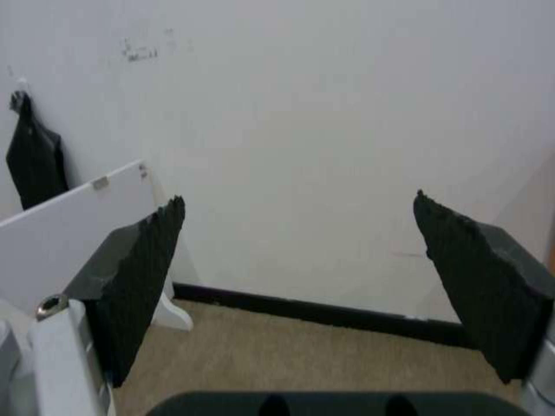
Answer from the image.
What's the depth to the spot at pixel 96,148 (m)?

1.015 meters

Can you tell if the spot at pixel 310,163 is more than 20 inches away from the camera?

yes

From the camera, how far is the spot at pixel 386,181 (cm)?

73.0 centimeters

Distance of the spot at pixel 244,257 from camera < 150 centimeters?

yes

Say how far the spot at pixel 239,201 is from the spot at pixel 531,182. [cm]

73.5 centimeters

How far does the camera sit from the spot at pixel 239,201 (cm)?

88.1 centimeters

